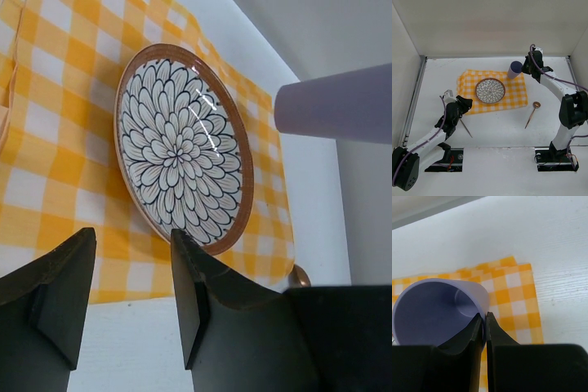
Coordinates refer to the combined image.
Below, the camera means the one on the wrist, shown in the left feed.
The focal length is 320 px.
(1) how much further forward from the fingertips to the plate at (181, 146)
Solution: About 17.3 centimetres
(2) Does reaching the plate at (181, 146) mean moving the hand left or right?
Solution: Right
